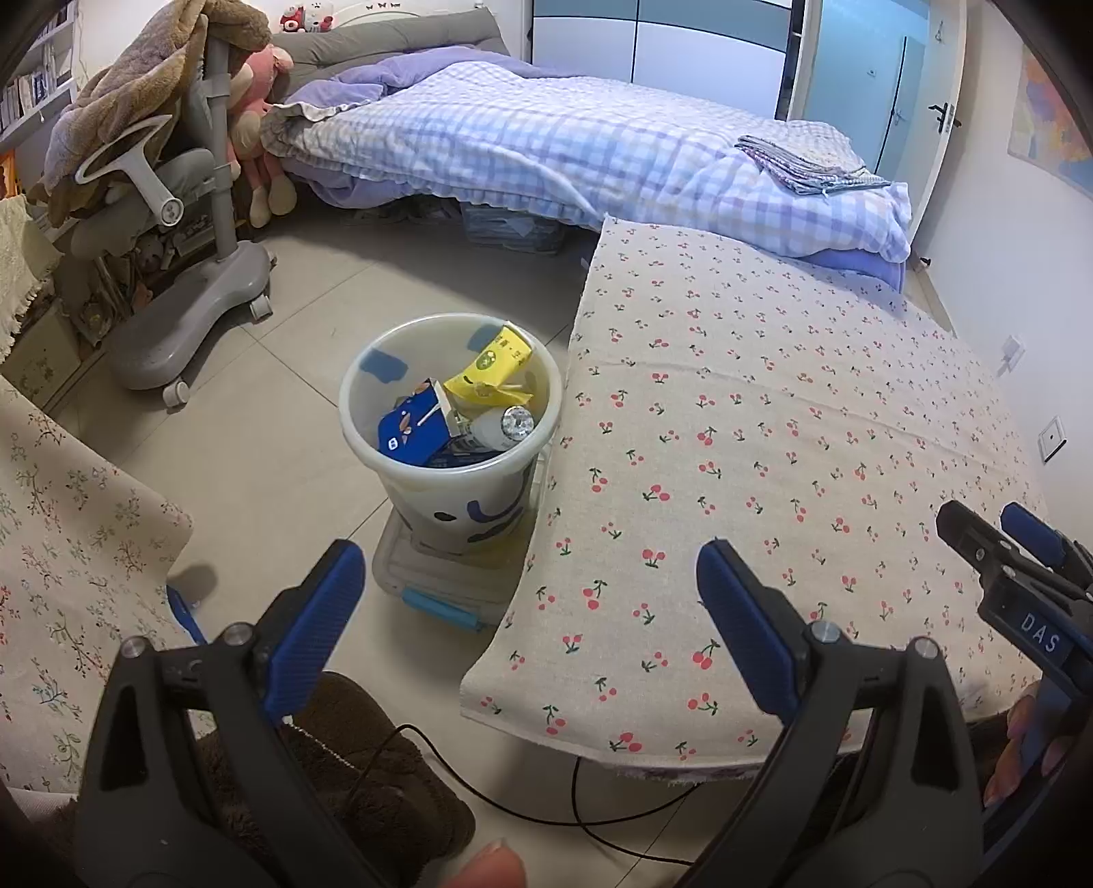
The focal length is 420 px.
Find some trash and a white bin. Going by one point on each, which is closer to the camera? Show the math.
Trash: pixel (479, 383), depth ≈ 29.8 cm
White bin: pixel (453, 510), depth ≈ 34.3 cm
Compare the depths: 29.8 < 34.3
Closer: trash
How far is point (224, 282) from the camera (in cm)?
82.8
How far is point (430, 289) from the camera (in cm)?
94.6
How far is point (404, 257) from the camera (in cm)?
104.9
